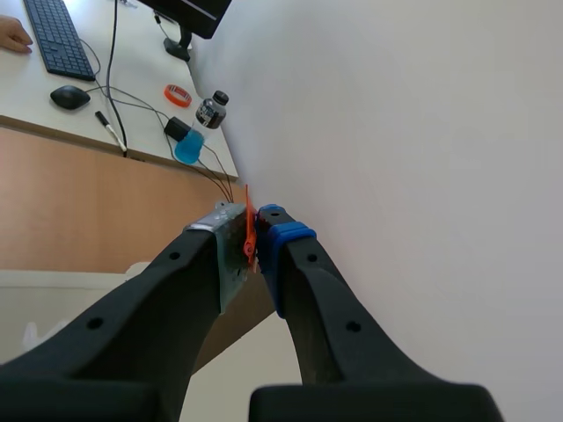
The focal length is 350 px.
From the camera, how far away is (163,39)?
1389 millimetres

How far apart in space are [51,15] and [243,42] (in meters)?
0.57

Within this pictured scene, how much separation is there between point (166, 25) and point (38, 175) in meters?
1.09

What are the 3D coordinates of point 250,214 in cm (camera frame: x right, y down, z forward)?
(-1.4, 0.2, 12.7)

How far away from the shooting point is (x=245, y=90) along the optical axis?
1.14 metres

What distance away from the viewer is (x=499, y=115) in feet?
1.84

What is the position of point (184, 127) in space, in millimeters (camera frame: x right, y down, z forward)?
(-292, -230, 977)

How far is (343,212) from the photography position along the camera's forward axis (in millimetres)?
784

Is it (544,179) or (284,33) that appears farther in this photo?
(284,33)

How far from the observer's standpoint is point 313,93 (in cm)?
89.9

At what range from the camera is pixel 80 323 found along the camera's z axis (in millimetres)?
63

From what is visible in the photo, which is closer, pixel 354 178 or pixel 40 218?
pixel 40 218

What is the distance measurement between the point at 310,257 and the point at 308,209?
775 mm

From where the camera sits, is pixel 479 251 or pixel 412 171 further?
pixel 412 171

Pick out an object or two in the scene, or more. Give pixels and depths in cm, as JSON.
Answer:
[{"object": "orange handle", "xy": [251, 249], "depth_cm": 12.3}]

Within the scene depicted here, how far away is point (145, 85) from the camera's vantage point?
1085 millimetres

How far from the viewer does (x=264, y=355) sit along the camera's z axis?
45.1 centimetres

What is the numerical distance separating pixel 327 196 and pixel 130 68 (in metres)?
0.79
